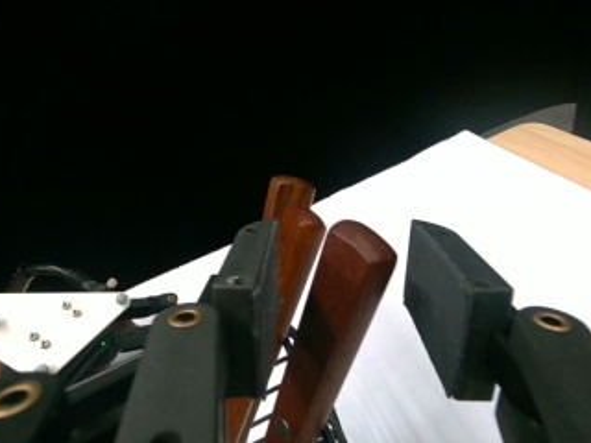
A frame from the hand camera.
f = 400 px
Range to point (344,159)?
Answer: Approximately 44.4 in.
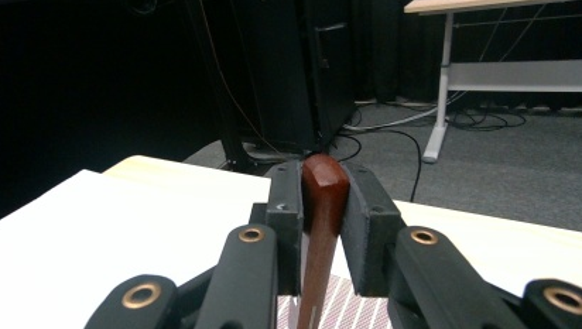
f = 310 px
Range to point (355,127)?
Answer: Approximately 78.2 in.
